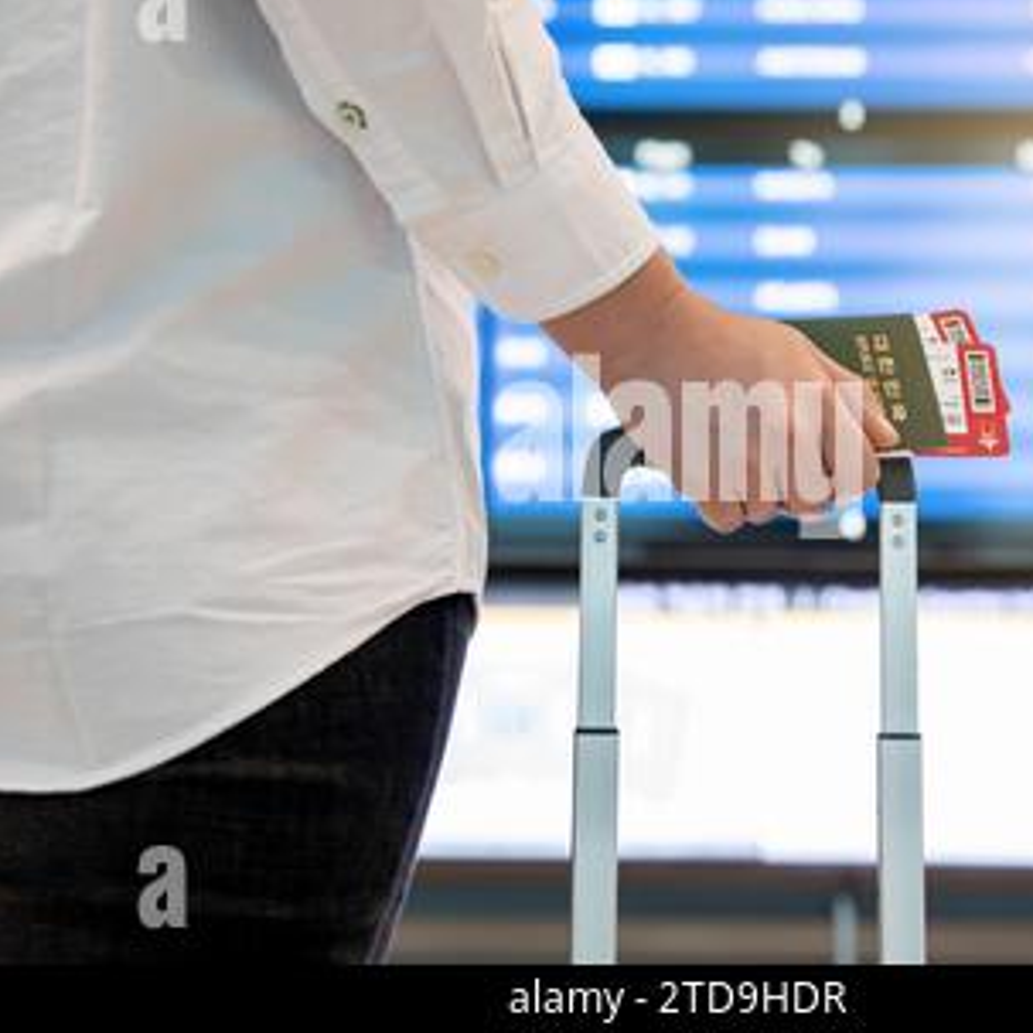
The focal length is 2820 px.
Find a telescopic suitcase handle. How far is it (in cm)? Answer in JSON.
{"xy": [608, 738], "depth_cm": 131.3}
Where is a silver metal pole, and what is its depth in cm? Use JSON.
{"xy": [901, 741], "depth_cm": 129.2}
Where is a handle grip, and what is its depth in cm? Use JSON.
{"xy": [632, 458], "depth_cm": 131.7}
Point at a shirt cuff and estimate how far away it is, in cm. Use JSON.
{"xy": [547, 236], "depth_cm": 110.3}
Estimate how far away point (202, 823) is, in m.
1.061
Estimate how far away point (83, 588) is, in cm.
106.1
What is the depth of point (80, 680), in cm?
106.1
